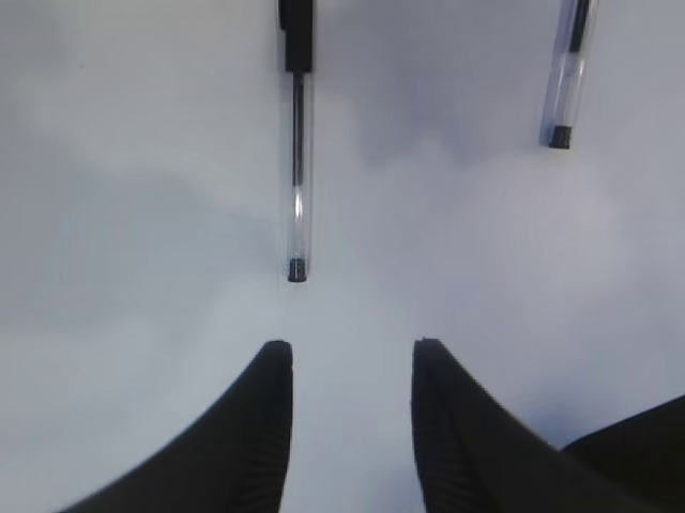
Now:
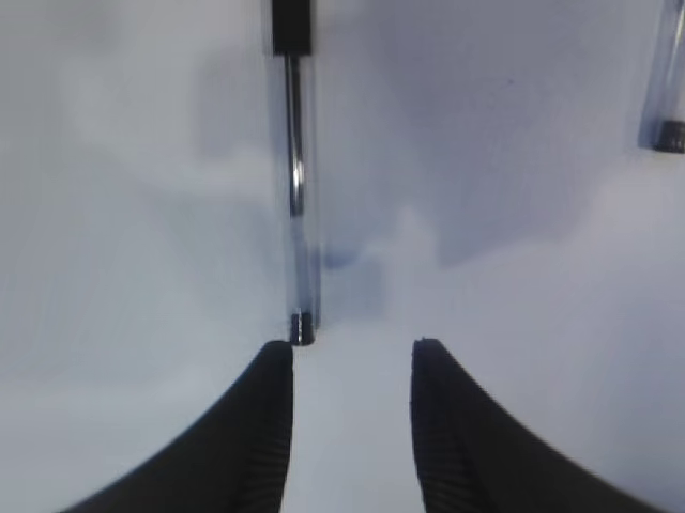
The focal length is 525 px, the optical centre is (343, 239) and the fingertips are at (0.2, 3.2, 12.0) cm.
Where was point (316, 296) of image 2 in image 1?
[308, 246]
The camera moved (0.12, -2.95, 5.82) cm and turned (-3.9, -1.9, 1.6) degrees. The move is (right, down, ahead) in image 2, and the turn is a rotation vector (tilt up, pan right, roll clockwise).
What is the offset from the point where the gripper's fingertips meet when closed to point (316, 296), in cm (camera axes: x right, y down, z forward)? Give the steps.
In image 1: (308, 246)
Lens distortion: small
With the camera's turn undone = (308, 246) rotated by (3.9, 1.9, -1.6) degrees = (325, 211)
Shift in y = 211 − 296 = -85 px
Pixels from centre = 211 − 239 = -28 px
Depth = (focal length × move down − pixels from centre × move ahead) ÷ shift = (525 × (-2.95) − (-28) × 5.82) ÷ (-85) = (-1548.75 − (-162.96)) ÷ (-85) = -1385.79 ÷ (-85) = 16.3 cm
Right of the camera = (x − centre x) × depth ÷ focal length = (316 − 343) × 16.3 ÷ 525 = -0.8 cm
Down from the camera = (y − centre y) × depth ÷ focal length = (296 − 239) × 16.3 ÷ 525 = 1.8 cm
Offset = (right, down, depth) − fingertips = (-0.8, 1.8, 16.3) − (0.2, 3.2, 12.0) = (-1.0, -1.4, 4.3) cm
Between the fingers? no
